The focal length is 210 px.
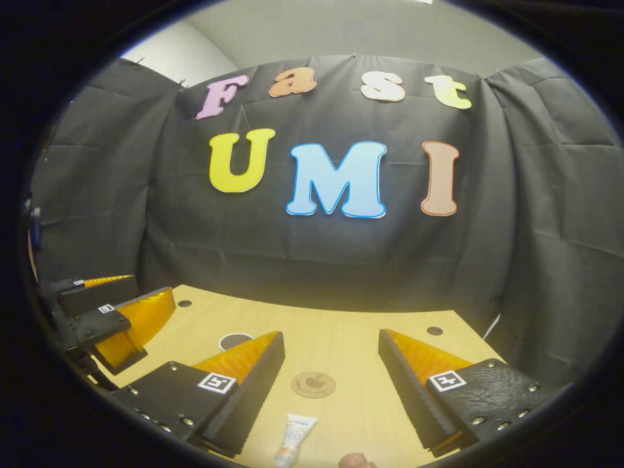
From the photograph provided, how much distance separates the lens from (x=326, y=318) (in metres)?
0.593

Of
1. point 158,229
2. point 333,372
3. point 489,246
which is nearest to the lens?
point 333,372

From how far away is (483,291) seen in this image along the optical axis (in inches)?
22.07

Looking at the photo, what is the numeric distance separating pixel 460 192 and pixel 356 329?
61.7 cm

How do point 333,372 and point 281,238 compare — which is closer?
point 333,372

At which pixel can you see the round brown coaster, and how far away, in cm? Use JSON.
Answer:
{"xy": [313, 384], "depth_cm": 30.6}

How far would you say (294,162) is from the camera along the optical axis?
73.3 cm

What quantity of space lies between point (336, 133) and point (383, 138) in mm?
172

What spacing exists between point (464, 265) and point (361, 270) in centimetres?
38.1

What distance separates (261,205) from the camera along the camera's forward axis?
77.4 centimetres

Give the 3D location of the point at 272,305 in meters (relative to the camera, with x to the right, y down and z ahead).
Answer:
(-0.144, 0.279, 0.681)

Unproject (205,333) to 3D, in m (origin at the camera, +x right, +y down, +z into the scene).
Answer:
(-0.305, 0.303, 0.461)

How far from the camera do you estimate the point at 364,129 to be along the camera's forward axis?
2.154ft

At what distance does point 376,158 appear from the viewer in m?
0.645

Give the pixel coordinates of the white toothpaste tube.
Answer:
(294,439)

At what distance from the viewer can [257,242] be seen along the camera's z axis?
77.6 cm

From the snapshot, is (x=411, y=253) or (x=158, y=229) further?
(x=158, y=229)

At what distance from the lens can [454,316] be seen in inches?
20.96

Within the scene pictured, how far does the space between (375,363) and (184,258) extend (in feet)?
2.928

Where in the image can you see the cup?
[234,340]
